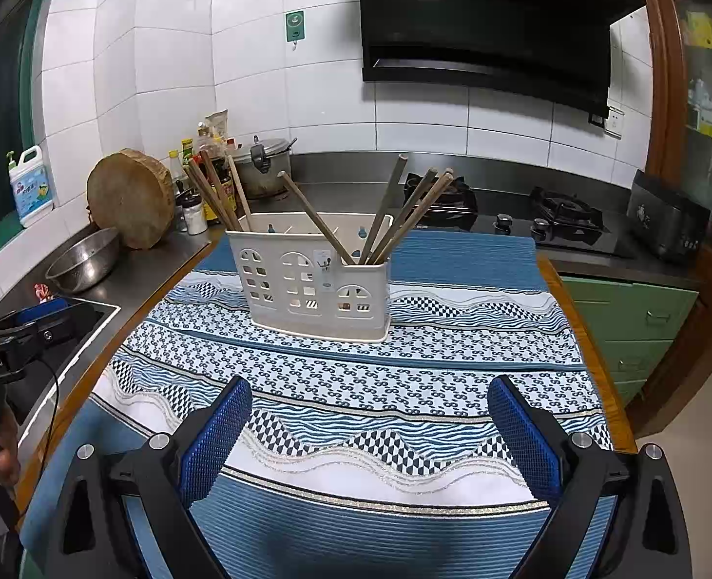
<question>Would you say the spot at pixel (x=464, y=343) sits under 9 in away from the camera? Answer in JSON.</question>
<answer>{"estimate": false}</answer>
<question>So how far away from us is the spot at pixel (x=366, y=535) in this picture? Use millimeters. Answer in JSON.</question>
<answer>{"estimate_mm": 185}</answer>
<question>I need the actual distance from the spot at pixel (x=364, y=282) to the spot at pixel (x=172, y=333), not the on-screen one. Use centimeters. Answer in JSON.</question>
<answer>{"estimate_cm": 30.5}</answer>
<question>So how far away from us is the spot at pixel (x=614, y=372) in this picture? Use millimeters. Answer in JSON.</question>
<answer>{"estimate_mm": 716}</answer>
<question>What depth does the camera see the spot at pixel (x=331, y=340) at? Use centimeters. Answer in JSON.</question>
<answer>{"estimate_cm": 37.4}</answer>
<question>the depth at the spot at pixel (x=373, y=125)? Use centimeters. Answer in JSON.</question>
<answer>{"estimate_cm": 96.2}</answer>
